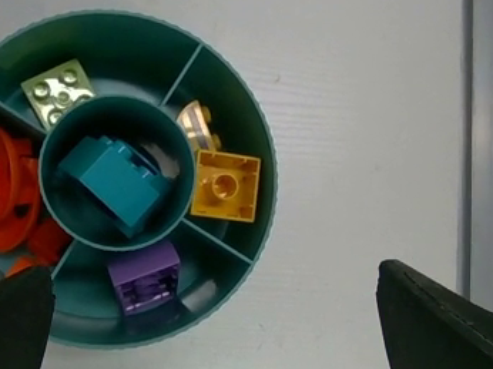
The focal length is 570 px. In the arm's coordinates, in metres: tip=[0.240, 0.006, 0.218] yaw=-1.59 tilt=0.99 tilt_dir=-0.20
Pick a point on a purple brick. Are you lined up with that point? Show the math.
Purple brick: at (143, 275)
Going straight down, the gripper lands at: (160, 268)
Offset right in the picture ≈ -0.007 m
Offset up in the picture ≈ -0.003 m
Picture right, in the arm's axes = (cos(yaw), sin(yaw)) = (cos(-1.59), sin(-1.59)) = (-0.019, -1.000)
Picture up, in the arm's axes = (-sin(yaw), cos(yaw)) = (1.000, -0.019)
Move = offset right · picture right + offset up · picture up = -0.007 · (-0.019, -1.000) + (-0.003) · (1.000, -0.019) = (-0.003, 0.007) m
New position = tip + move = (0.240, 0.006) + (-0.003, 0.007) = (0.237, 0.013) m
Distance to move = √((-0.003)² + 0.007²) = 0.008 m
Lined up (within 0.02 m)? 0.008 < 0.02, so yes
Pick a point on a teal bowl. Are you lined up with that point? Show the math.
Teal bowl: at (147, 66)
Going straight down, the gripper lands at: (160, 268)
Offset right in the picture ≈ -0.002 m
Offset up in the picture ≈ 0.105 m
Picture right, in the arm's axes = (cos(yaw), sin(yaw)) = (cos(-1.59), sin(-1.59)) = (-0.019, -1.000)
Picture up, in the arm's axes = (-sin(yaw), cos(yaw)) = (1.000, -0.019)
Move = offset right · picture right + offset up · picture up = -0.002 · (-0.019, -1.000) + 0.105 · (1.000, -0.019) = (0.105, 0.000) m
New position = tip + move = (0.240, 0.006) + (0.105, 0.000) = (0.345, 0.006) m
Distance to move = √(0.105² + 0.000²) = 0.105 m
Lined up (within 0.02 m)? 0.105 ≥ 0.02, so no
